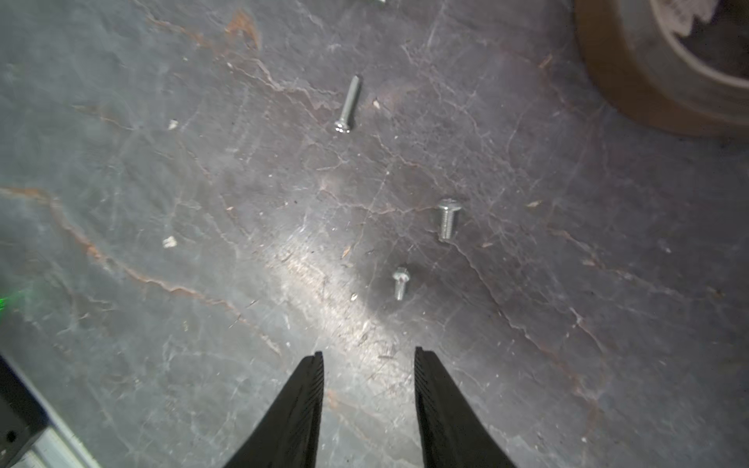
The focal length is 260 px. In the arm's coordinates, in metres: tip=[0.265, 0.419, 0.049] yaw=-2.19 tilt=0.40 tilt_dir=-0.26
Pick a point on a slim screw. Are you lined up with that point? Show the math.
Slim screw: at (402, 277)
Going straight down, the gripper lands at: (381, 329)
Gap right in the picture ≈ 0.009 m
Gap up in the picture ≈ 0.025 m
Picture right, in the arm's axes = (cos(yaw), sin(yaw)) = (cos(-2.19), sin(-2.19)) = (-0.580, -0.814)
Picture up, in the arm's axes = (-sin(yaw), cos(yaw)) = (0.814, -0.580)
Move = gap right × picture right + gap up × picture up = 0.009 × (-0.580, -0.814) + 0.025 × (0.814, -0.580) = (0.015, -0.022) m
New position = tip + move = (0.265, 0.419) + (0.015, -0.022) = (0.280, 0.397) m
Distance to move = √(0.015² + (-0.022)²) = 0.027 m
Lined up (within 0.02 m)? 0.027 ≥ 0.02, so no
